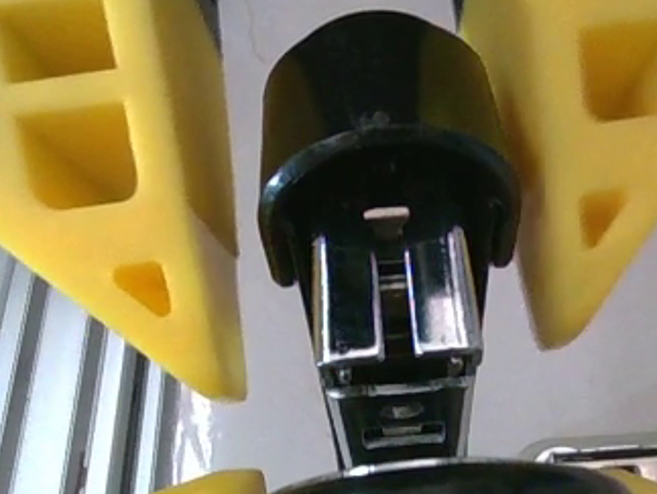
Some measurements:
The point at [481, 230] sits 8.3 centimeters from the camera.
The segment joining the point at [190, 47] and the point at [481, 230] has a length of 4.4 centimeters.
The camera is separated from the point at [82, 190] by 9.1 centimeters.
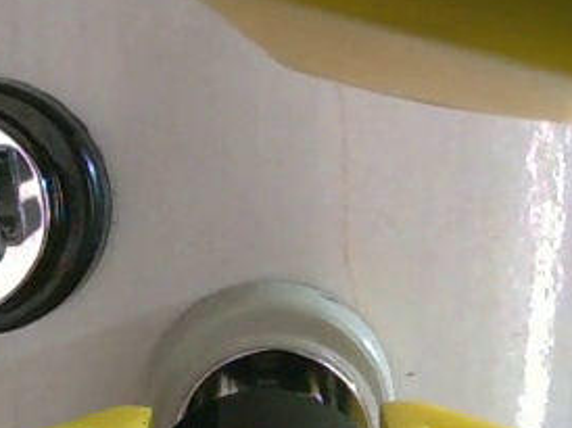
The point at [111, 57] sits 11.8 centimeters from the camera.
The segment joining the point at [136, 282] and the point at [78, 236] has a length of 1.3 centimeters.
The camera is separated from the point at [527, 138] by 12.5 centimeters.
